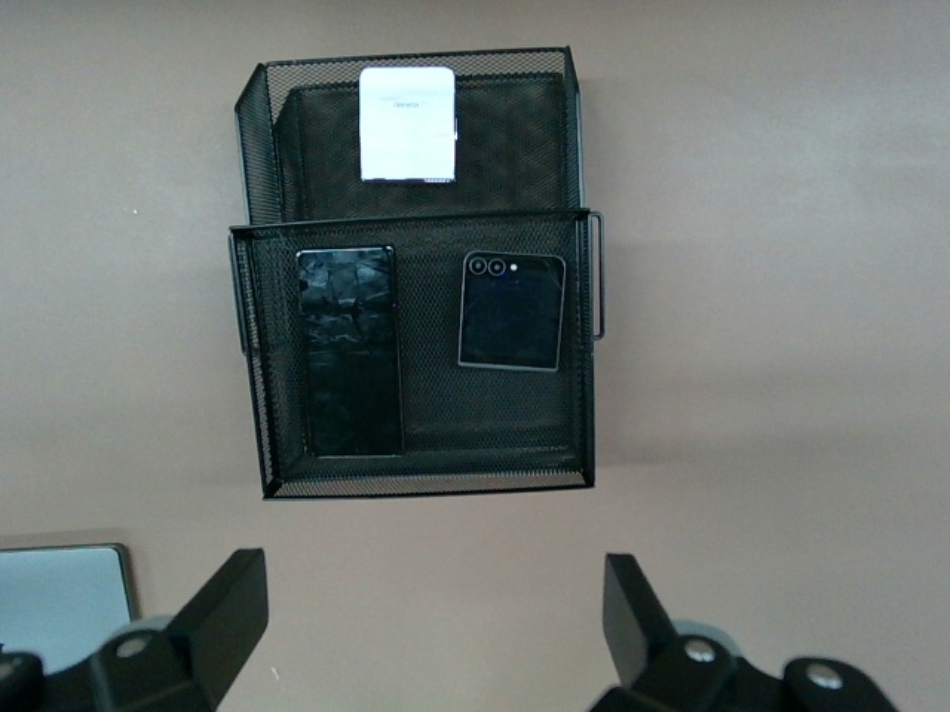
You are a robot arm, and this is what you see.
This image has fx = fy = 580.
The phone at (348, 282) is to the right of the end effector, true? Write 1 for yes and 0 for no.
0
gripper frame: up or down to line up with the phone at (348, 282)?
You'd move up.
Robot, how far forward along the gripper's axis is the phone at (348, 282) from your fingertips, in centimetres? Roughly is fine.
Roughly 27 cm ahead of the tips.
